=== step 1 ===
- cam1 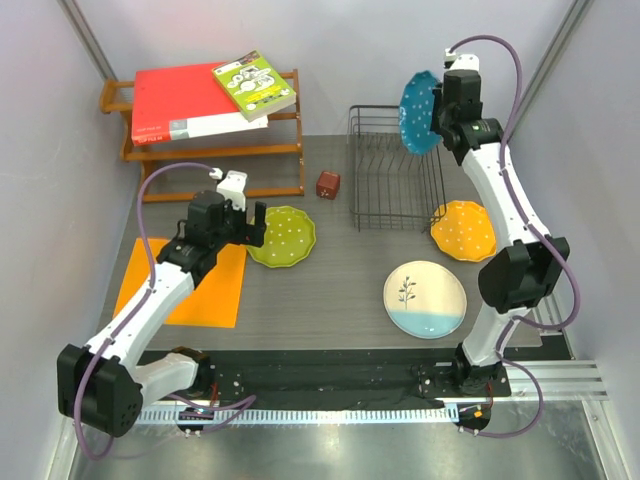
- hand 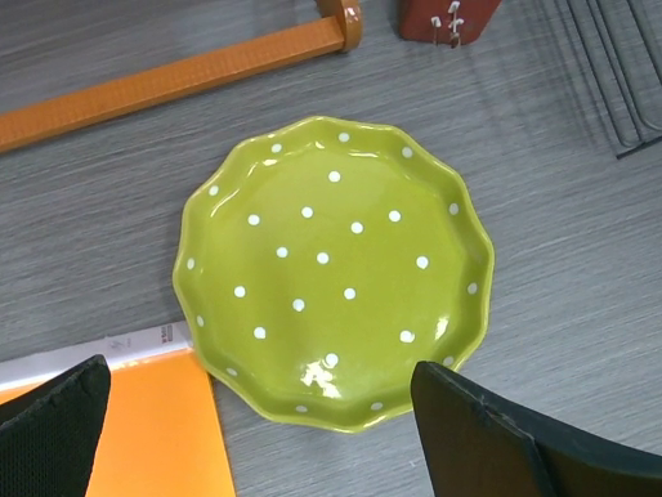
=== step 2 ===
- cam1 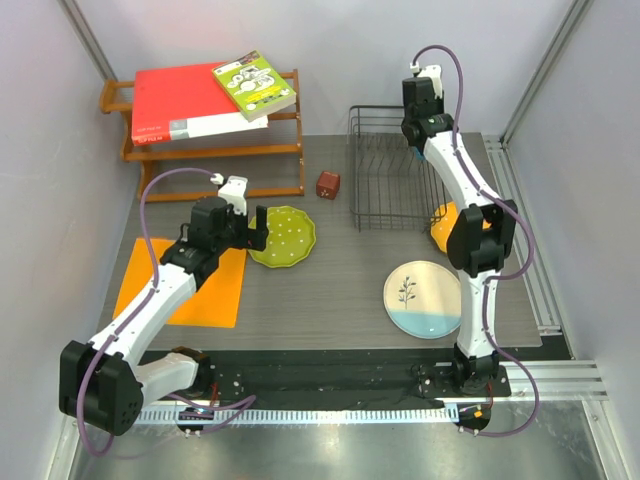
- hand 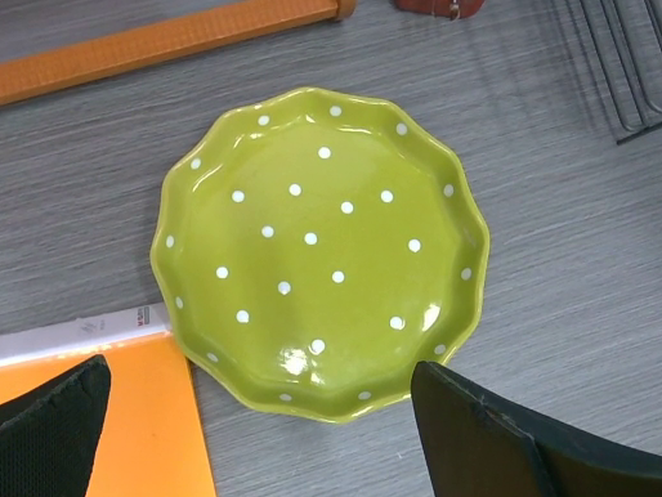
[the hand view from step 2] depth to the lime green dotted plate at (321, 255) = 30.4 cm
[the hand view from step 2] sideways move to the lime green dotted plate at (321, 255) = right 3.1 cm
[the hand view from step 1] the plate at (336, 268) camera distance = 32.2 cm
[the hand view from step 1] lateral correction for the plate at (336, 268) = right
